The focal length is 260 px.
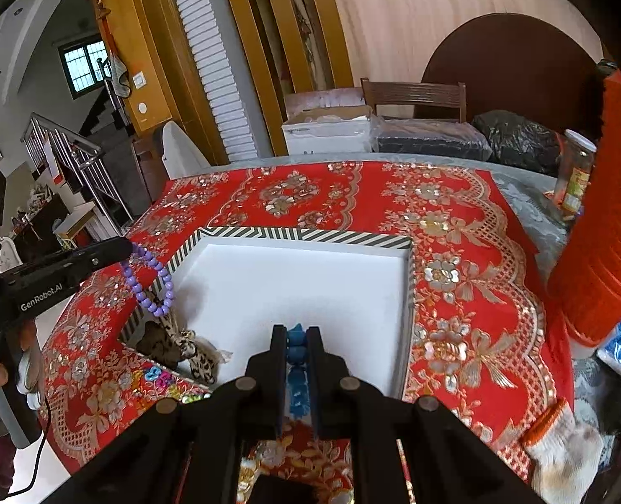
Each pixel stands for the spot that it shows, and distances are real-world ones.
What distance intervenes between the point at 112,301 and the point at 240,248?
10.64 inches

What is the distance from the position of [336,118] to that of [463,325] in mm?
756

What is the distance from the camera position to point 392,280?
0.298 metres

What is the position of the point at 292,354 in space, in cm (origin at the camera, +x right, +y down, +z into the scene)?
(-0.9, 5.0, 11.9)

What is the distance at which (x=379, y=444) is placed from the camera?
0.052 m

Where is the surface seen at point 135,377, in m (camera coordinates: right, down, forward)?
(-0.221, 0.158, 0.242)

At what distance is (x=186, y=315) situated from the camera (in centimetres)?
30.7

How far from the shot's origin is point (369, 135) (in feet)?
2.079

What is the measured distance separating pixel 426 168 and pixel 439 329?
381 millimetres

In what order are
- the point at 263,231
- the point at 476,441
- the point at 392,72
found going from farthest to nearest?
1. the point at 392,72
2. the point at 263,231
3. the point at 476,441

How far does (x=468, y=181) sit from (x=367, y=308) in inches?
14.81

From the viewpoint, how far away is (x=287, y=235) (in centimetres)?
35.4

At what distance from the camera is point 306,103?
934 millimetres

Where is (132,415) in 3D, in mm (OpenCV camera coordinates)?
(-208, 191, 202)

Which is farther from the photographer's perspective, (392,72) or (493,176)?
(392,72)

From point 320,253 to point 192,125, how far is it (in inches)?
45.79

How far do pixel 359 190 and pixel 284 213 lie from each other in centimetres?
14.8

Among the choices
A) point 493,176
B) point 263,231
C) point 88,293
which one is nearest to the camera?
point 263,231

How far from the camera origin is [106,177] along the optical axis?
172.7 cm

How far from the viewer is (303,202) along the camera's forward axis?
18.60 inches

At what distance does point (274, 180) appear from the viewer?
1.854 feet

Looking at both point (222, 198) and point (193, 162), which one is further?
point (193, 162)

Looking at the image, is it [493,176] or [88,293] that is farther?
[493,176]
